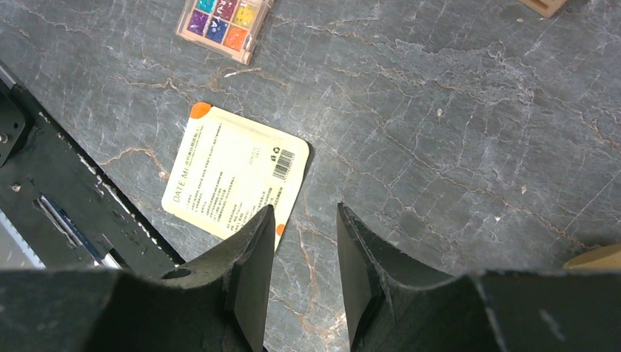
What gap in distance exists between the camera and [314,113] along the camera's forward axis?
0.804ft

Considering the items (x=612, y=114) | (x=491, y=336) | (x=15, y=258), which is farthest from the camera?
(x=15, y=258)

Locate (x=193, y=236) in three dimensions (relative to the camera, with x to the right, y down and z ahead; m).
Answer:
(-0.101, 0.053, 0.276)

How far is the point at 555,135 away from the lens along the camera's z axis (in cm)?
20.0

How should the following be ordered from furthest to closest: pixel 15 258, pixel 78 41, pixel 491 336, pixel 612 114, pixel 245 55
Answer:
pixel 15 258 → pixel 78 41 → pixel 245 55 → pixel 612 114 → pixel 491 336

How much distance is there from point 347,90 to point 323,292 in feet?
0.502

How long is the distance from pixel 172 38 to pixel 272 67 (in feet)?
0.335

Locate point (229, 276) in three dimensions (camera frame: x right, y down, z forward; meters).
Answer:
(-0.018, 0.022, 0.070)

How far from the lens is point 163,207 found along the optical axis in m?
0.283

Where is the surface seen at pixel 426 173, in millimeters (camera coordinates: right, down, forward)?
(81, -2, 222)

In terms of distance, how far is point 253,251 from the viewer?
3.57 inches

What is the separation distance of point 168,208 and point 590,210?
0.309 metres

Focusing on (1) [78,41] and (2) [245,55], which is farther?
(1) [78,41]

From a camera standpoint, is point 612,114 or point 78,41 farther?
point 78,41

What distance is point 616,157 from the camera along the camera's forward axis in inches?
7.53

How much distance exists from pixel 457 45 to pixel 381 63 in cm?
5.1

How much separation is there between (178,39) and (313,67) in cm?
12.9

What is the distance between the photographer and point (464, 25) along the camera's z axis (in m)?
0.215

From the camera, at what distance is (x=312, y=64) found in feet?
0.804

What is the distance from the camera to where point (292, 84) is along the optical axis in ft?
0.819

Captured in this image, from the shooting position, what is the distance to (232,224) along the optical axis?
26.1cm

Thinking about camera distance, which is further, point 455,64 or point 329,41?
point 329,41

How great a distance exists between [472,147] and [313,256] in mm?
137
